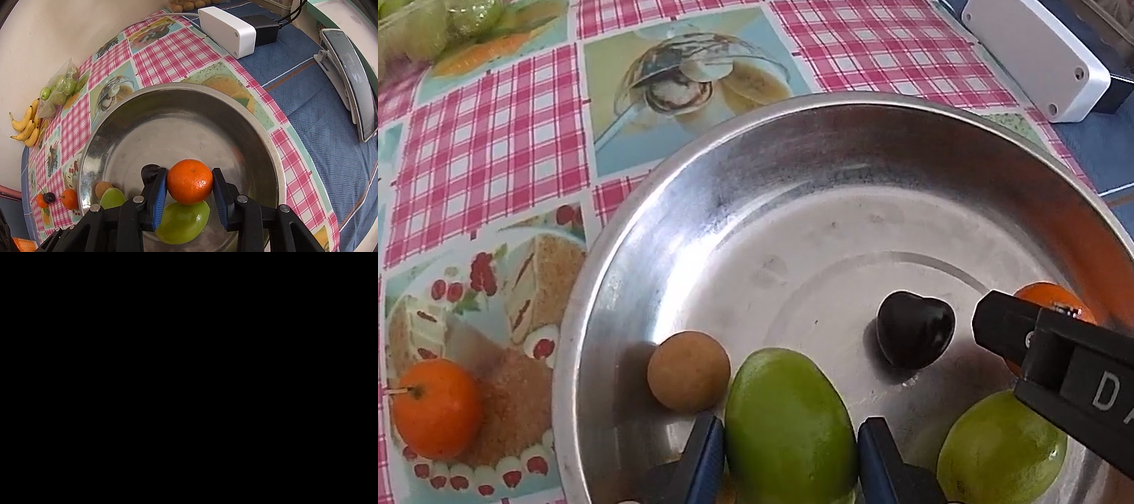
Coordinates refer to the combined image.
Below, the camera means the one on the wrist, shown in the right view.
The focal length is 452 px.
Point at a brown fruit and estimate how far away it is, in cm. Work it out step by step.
Location: (688, 370)
Edges: (688, 331), (688, 414)
Apparent size = 414 - 331 = 83 px
True size ≈ 2.6 cm
Depth = focal length × true size / apparent size = 452 × 2.6 / 83 = 14.2 cm
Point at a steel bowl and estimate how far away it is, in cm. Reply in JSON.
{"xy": [926, 144], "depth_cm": 18.0}
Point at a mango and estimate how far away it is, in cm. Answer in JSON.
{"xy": [790, 453], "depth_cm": 11.0}
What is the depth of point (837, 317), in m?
0.168
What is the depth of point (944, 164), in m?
0.184
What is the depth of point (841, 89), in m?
0.218
